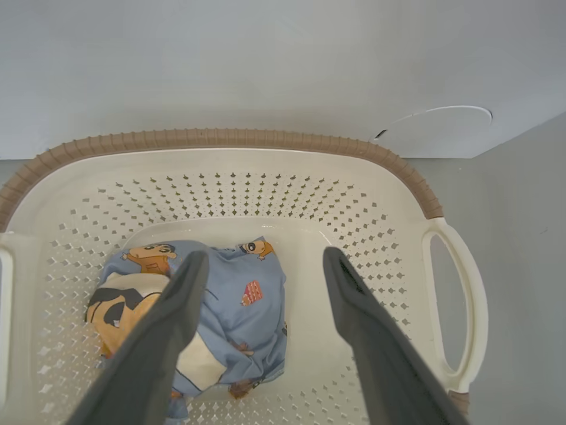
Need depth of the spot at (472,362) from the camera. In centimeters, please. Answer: 16.6 cm.
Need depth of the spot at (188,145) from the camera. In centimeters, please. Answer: 18.9 cm.
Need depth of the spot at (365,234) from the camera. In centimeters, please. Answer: 25.5 cm.
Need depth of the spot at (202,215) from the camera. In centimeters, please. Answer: 28.9 cm.
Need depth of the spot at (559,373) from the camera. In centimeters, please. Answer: 33.6 cm.
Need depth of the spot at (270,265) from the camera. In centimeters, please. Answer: 26.0 cm.
